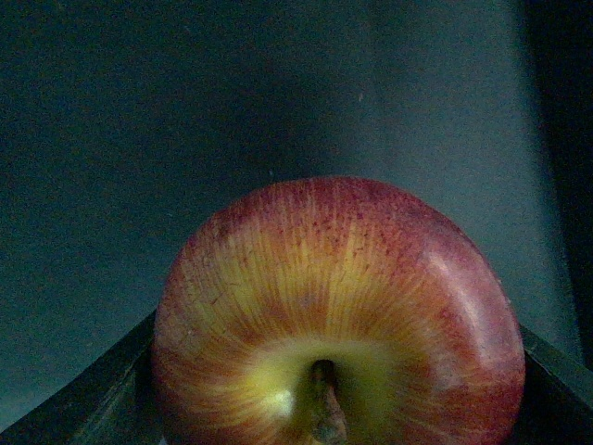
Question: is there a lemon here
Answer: No.

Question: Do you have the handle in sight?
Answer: No.

Question: Give the pixel coordinates of the apple.
Answer: (338,316)

